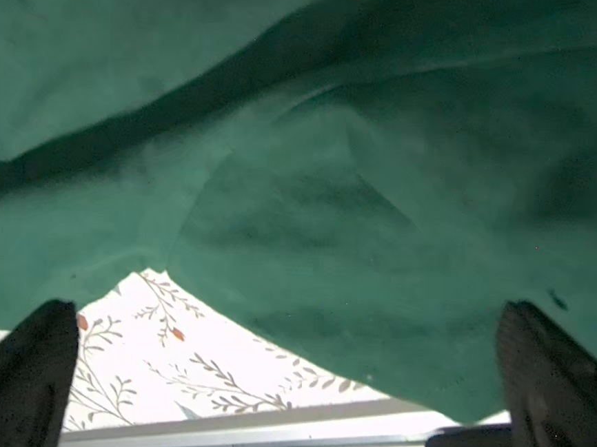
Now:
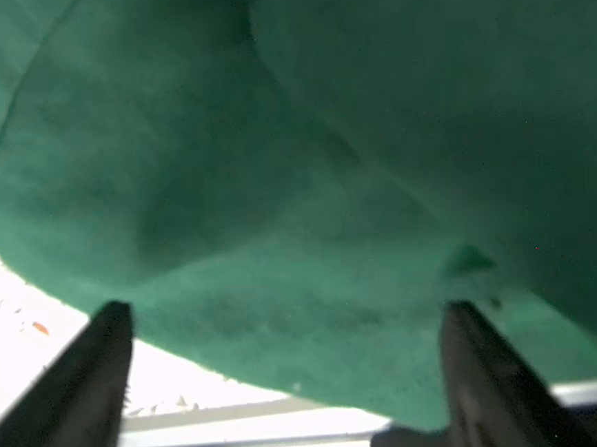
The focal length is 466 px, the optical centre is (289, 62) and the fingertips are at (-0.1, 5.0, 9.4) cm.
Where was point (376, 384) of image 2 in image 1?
[425, 380]
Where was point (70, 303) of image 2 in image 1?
[218, 309]
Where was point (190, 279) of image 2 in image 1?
[299, 295]
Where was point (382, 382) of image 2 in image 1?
[428, 379]
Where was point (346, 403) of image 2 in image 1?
[405, 396]
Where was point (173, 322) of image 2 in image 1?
[286, 325]
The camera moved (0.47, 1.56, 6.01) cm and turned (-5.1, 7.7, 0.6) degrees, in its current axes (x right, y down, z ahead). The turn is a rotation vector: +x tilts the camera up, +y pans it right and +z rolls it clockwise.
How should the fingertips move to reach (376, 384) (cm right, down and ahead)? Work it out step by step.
Same point in image 1: (425, 380)
Lens distortion: small, but non-square pixels can throw off triangulation
Depth ≈ 12.1 cm
Right of the camera ≈ 2.3 cm
Down from the camera ≈ 7.9 cm
Offset = (right, down, depth) − fingertips = (2.3, 7.9, 12.1) − (-0.1, 5.0, 9.4) = (2.4, 2.9, 2.7) cm
Between the fingers? no
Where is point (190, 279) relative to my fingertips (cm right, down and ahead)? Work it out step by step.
Same point in image 1: (299, 295)
Lens distortion: small
With the camera's turn undone = (299, 295) rotated by (5.1, -7.7, -0.6) degrees = (239, 247)
Parallax in x = 239 − 190 = 49 px
Pixels from centre = 239 − 289 = -50 px
Depth = (focal length × move right − pixels from centre × move ahead) / parallax = (466 × 0.47 − (-50) × 6.01) / 49 = (219.02 − (-300.5)) / 49 = 519.52 / 49 = 10.6 cm
Right of the camera ≈ -2.3 cm
Down from the camera ≈ 4.6 cm
Offset = (right, down, depth) − fingertips = (-2.3, 4.6, 10.6) − (-0.1, 5.0, 9.4) = (-2.2, -0.4, 1.2) cm
Between the fingers? maybe
